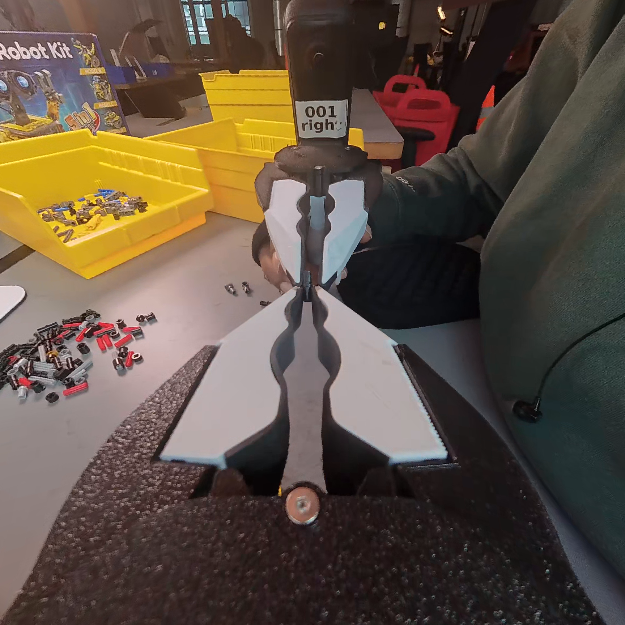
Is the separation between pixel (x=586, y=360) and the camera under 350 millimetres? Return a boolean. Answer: true
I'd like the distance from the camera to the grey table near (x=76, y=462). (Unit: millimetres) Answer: Depth: 190 millimetres.
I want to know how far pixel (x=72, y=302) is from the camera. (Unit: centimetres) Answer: 31.8 centimetres from the camera.
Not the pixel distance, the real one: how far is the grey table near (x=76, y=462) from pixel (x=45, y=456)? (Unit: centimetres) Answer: 2.4 centimetres or so.
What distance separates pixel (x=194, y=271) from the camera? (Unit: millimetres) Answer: Approximately 363 millimetres.
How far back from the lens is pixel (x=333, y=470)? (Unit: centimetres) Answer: The camera is 18.5 centimetres from pixel (x=333, y=470).
